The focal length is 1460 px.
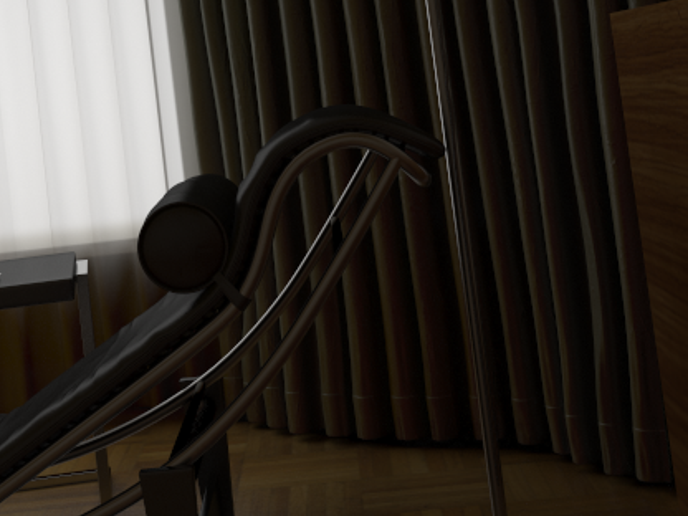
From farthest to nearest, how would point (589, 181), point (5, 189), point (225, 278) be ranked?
1. point (5, 189)
2. point (589, 181)
3. point (225, 278)

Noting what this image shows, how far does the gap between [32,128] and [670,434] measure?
2059 millimetres

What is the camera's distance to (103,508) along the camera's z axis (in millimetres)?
2116

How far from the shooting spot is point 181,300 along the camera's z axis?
2292mm

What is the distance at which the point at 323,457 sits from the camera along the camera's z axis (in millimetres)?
3452

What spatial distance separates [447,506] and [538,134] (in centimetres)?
75

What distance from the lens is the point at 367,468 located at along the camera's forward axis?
3.32m

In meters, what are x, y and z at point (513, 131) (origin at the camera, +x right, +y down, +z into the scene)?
(0.36, -0.27, 3.13)

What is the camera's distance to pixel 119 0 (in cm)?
383

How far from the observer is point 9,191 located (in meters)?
3.87

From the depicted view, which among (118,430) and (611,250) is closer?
(118,430)

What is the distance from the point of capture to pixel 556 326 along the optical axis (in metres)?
3.18

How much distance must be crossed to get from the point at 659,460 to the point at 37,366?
174cm

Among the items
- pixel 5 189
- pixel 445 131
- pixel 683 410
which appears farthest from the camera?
pixel 5 189

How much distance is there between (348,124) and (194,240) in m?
0.27

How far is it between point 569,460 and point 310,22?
3.69ft

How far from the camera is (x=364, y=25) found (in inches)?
131

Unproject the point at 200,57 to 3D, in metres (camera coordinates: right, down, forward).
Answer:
(-0.36, -0.51, 3.74)

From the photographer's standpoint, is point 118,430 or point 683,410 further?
point 118,430

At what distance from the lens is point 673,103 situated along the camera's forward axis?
6.75 ft

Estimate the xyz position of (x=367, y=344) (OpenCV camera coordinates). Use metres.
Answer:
(0.05, 0.19, 3.47)

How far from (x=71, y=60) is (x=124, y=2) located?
0.69ft

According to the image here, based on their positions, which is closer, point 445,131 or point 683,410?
point 683,410
